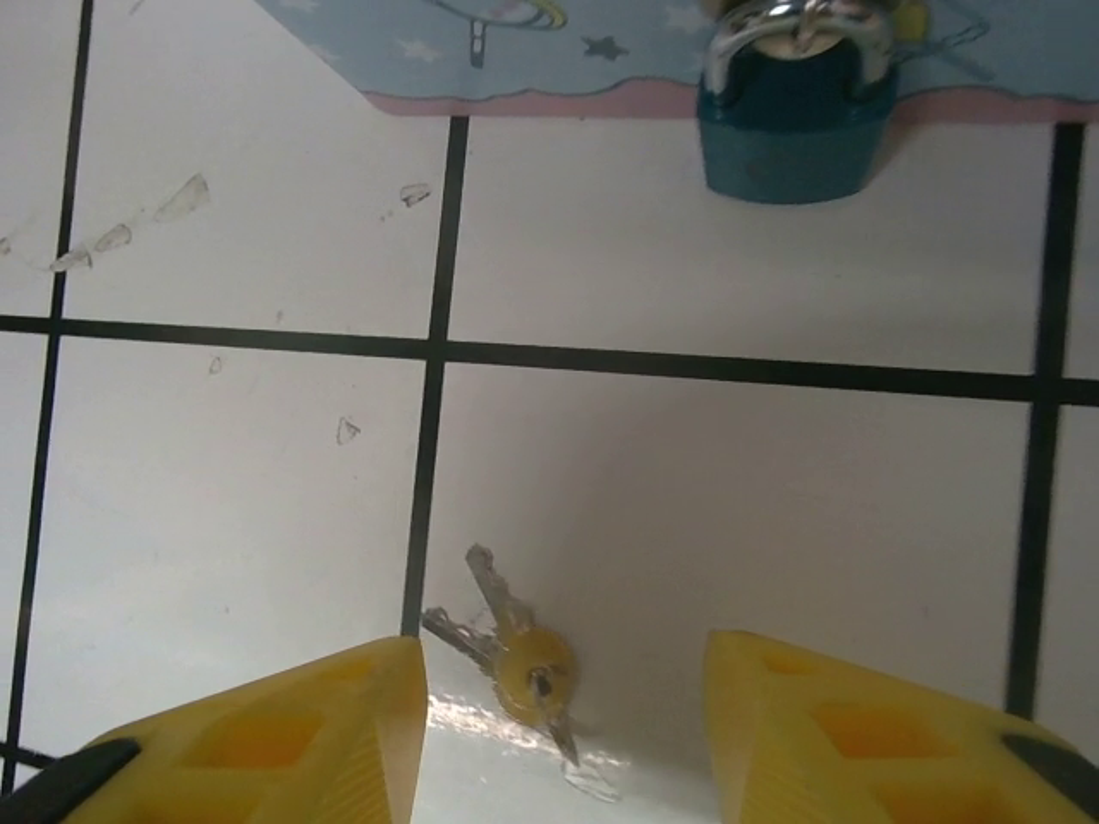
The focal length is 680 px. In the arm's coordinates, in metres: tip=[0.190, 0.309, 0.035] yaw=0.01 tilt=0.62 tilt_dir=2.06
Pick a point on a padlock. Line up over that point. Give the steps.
Padlock: at (794, 131)
Going straight down, the gripper lands at: (608, 628)
Error right in the picture ~ 0.034 m
Error up in the picture ~ 0.071 m
Picture right, in the arm's axes = (cos(yaw), sin(yaw)) = (cos(0.01), sin(0.01)) = (1.000, 0.010)
Picture up, in the arm's axes = (-sin(yaw), cos(yaw)) = (-0.010, 1.000)
Move = error right * picture right + error up * picture up = 0.034 * (1.000, 0.010) + 0.071 * (-0.010, 1.000) = (0.033, 0.071) m
Target = tip + move = (0.190, 0.309) + (0.033, 0.071) = (0.223, 0.380) m
Distance to move = sqrt(0.033**2 + 0.071**2) = 0.078 m
Lined up before the move (within 0.02 m)? 0.078 >= 0.02, so no
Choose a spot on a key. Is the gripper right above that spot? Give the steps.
Key: at (516, 649)
Going straight down, the gripper lands at: (608, 628)
Error right in the picture ~ -0.017 m
Error up in the picture ~ -0.004 m
Picture right, in the arm's axes = (cos(yaw), sin(yaw)) = (cos(0.01), sin(0.01)) = (1.000, 0.010)
Picture up, in the arm's axes = (-sin(yaw), cos(yaw)) = (-0.010, 1.000)
Move = error right * picture right + error up * picture up = -0.017 * (1.000, 0.010) + (-0.004) * (-0.010, 1.000) = (-0.017, -0.004) m
Target = tip + move = (0.190, 0.309) + (-0.017, -0.004) = (0.173, 0.305) m
Distance to move = sqrt((-0.017)**2 + (-0.004)**2) = 0.017 m
Lined up (within 0.02 m)? 0.017 < 0.02, so yes
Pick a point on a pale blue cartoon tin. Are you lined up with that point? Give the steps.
Pale blue cartoon tin: at (601, 42)
Going straight down, the gripper lands at: (608, 628)
Error right in the picture ~ 0.009 m
Error up in the picture ~ 0.088 m
Picture right, in the arm's axes = (cos(yaw), sin(yaw)) = (cos(0.01), sin(0.01)) = (1.000, 0.010)
Picture up, in the arm's axes = (-sin(yaw), cos(yaw)) = (-0.010, 1.000)
Move = error right * picture right + error up * picture up = 0.009 * (1.000, 0.010) + 0.088 * (-0.010, 1.000) = (0.008, 0.088) m
Target = tip + move = (0.190, 0.309) + (0.008, 0.088) = (0.198, 0.397) m
Distance to move = sqrt(0.008**2 + 0.088**2) = 0.088 m
Lined up (within 0.02 m)? 0.088 >= 0.02, so no
